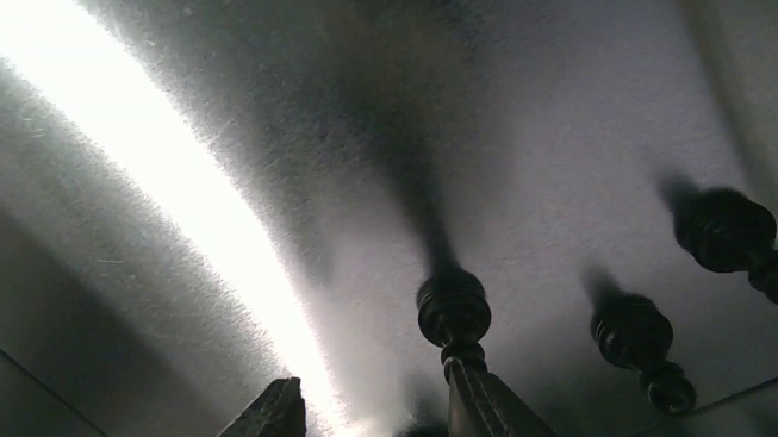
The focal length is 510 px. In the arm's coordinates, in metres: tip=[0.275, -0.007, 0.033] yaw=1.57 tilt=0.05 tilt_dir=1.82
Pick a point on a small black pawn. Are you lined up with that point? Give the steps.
Small black pawn: at (723, 228)
Spot straight below the gripper: (384, 327)
Error right in the picture ≈ 0.066 m
Error up in the picture ≈ 0.027 m
Picture right, in the arm's axes = (cos(yaw), sin(yaw)) = (cos(1.57), sin(1.57)) = (0.001, 1.000)
Picture up, in the arm's axes = (-sin(yaw), cos(yaw)) = (-1.000, 0.001)
Move = error right * picture right + error up * picture up = 0.066 * (0.001, 1.000) + 0.027 * (-1.000, 0.001) = (-0.027, 0.066) m
Goal = tip + move = (0.275, -0.007) + (-0.027, 0.066) = (0.248, 0.059) m
Length of the move = sqrt((-0.027)^2 + 0.066^2) = 0.071 m
Lined up (within 0.02 m)? 0.071 >= 0.02, so no
